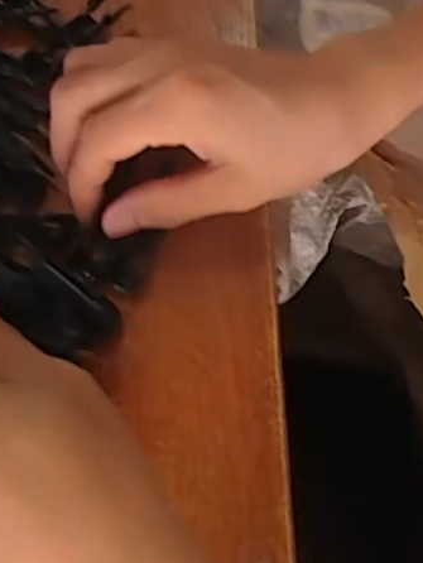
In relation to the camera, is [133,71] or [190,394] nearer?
[133,71]

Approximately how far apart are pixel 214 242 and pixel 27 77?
0.113 m

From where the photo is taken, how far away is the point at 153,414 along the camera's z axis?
28.3cm

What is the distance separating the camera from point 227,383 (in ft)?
0.920

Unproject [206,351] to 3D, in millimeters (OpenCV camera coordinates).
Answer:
(-2, 27, 284)

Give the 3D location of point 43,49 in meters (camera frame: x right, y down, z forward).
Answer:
(-0.075, -0.103, 0.310)

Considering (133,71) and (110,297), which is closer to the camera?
(133,71)

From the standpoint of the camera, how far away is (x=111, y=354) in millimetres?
291

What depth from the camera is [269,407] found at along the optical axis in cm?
27.7

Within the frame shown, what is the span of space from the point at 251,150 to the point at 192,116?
1.00 inches

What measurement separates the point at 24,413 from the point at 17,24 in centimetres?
18.5

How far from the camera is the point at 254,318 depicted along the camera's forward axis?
11.19 inches

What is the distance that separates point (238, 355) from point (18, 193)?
11.3 cm

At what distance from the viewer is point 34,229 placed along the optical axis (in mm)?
295

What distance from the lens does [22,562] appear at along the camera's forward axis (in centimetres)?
21.3

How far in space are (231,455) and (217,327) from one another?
0.048 m

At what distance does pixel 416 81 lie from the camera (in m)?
0.262

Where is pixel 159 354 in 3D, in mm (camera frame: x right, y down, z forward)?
(-20, 28, 287)

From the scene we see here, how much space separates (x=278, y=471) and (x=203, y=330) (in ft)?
0.196

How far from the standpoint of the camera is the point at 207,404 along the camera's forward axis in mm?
280
